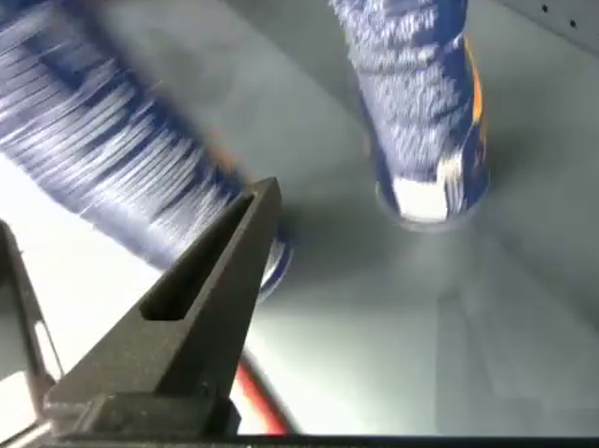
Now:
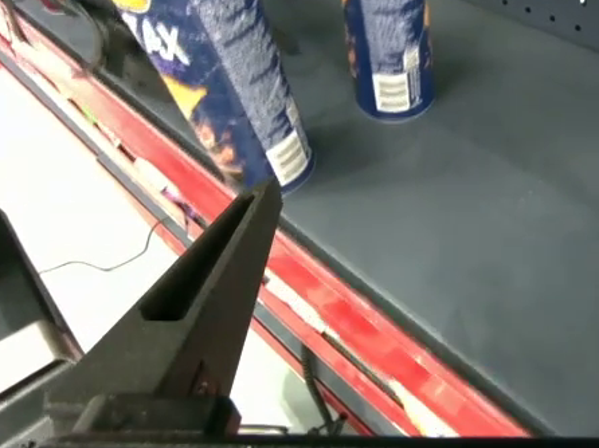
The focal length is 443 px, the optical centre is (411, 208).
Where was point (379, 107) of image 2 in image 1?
[403, 214]
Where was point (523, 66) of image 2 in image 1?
out of view
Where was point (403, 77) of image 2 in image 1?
[438, 189]
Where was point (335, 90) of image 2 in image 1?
[351, 161]
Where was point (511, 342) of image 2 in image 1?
out of view
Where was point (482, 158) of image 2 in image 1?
[543, 309]
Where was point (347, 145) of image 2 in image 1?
[354, 259]
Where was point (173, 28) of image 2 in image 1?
moved
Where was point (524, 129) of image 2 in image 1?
out of view
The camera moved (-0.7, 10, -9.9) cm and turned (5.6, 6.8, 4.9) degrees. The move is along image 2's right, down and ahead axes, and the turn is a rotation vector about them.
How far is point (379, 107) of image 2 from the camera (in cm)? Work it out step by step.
Match in image 1: (403, 214)
Lens distortion: small
Without the rotation = (403, 214) rotated by (-5.6, -6.8, -4.9) degrees = (352, 261)
Parallax in y = 261 - 107 = 154 px
Pixels from centre = 261 - 208 = 53 px
Depth = (focal length * move down - pixels from centre * move ahead) / parallax = (443 * 10 - 53 * (-9.9)) / 154 = (4430 - (-524.7)) / 154 = 4954.7 / 154 = 32.2 cm
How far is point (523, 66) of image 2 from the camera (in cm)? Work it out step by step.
Match in image 1: out of view, so can't triangulate
Depth ≈ 37.3 cm
